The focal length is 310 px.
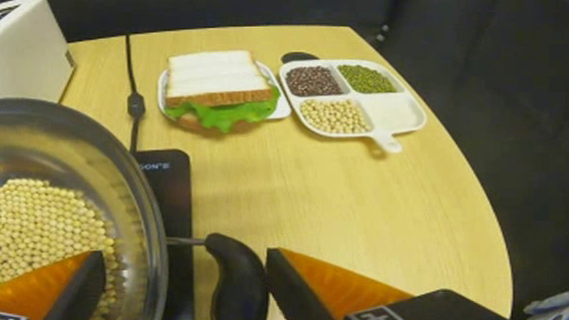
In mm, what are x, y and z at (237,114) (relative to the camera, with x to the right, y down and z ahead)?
(-42, -47, 273)

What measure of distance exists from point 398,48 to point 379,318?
2.673 feet

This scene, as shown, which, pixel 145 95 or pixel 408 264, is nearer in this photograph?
pixel 408 264

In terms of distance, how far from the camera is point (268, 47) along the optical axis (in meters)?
0.412

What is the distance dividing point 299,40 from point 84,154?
0.388 m

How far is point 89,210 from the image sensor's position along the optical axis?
15.8cm

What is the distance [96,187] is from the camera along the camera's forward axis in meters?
0.161

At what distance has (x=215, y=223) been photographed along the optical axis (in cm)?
21.7

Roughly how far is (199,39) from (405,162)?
13.09 inches

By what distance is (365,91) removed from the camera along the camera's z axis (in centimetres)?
36.1

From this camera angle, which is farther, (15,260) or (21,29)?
(21,29)

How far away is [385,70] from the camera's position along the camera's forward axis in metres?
0.405

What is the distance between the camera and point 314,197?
0.250 meters

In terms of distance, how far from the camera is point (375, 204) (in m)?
0.261

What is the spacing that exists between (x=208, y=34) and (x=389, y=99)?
11.05 inches

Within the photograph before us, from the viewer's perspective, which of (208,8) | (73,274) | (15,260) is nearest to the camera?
(73,274)

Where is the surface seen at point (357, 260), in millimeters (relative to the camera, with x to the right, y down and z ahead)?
(64, 87, 222)

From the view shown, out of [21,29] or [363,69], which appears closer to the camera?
[21,29]

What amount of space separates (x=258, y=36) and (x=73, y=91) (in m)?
0.284

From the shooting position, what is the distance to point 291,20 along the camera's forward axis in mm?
618

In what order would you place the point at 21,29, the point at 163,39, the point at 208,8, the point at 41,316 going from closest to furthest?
the point at 41,316
the point at 21,29
the point at 163,39
the point at 208,8

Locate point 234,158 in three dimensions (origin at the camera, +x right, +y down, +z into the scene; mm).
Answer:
(-43, -1, 261)

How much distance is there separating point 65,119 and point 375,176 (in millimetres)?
261
